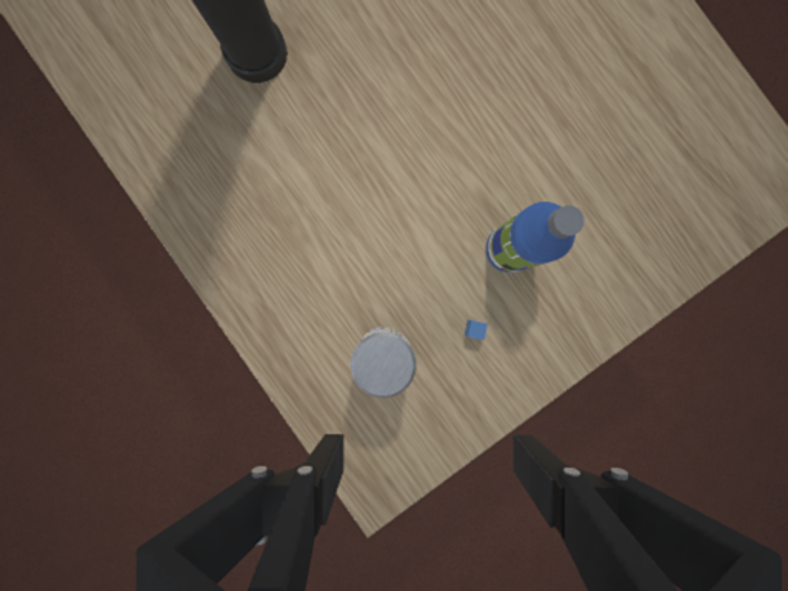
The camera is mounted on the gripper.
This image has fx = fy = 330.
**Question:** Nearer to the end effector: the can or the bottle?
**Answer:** The can sits closer.

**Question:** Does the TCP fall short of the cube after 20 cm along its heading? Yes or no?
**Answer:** Yes.

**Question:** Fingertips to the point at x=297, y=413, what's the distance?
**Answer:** My estimate: 37.4 cm.

